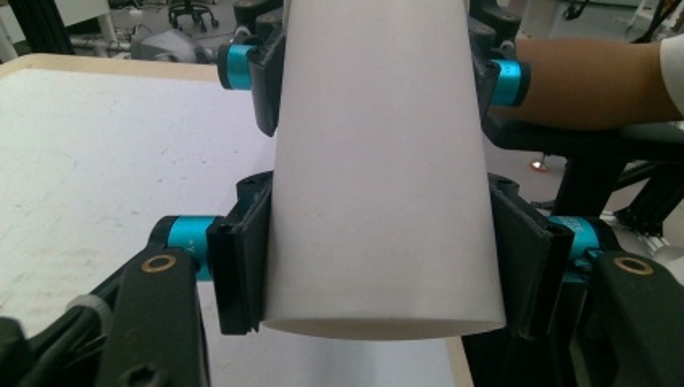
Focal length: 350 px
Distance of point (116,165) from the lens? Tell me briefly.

31.7 cm, roughly.

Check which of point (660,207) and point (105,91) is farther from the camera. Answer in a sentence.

I think point (660,207).

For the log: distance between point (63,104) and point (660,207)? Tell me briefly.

approx 167.7 cm

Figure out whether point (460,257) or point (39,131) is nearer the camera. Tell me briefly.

Point (460,257), it seems.

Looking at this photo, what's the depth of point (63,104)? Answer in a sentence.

That's 40.1 cm.

